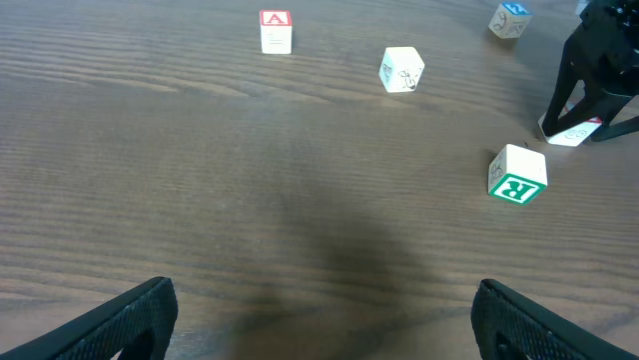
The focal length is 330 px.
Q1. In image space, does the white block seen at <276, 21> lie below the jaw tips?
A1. No.

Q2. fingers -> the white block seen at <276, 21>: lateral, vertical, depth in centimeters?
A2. Head 4.4 centimetres left, 7.3 centimetres up and 27.7 centimetres forward.

